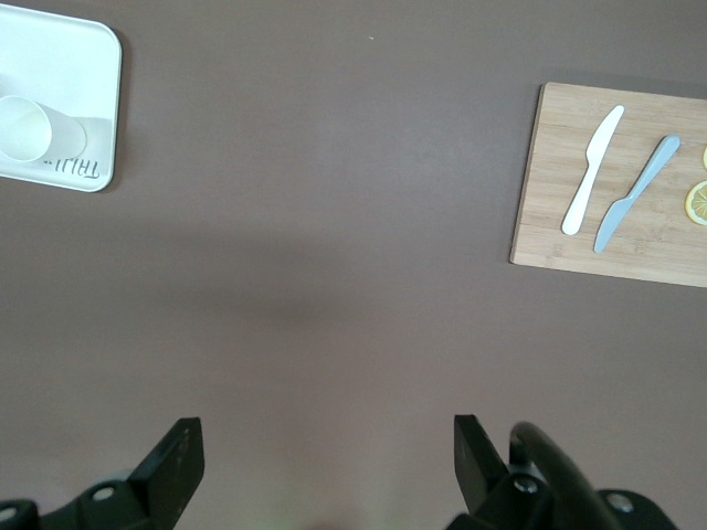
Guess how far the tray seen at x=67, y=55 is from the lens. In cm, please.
56.2 centimetres.

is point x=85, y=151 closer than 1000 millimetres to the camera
Yes.

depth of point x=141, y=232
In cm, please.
60.4 centimetres.

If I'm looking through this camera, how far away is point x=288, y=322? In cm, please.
62.1 centimetres.

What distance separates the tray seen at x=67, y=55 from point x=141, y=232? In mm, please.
248 millimetres.

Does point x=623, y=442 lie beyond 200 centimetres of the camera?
No.

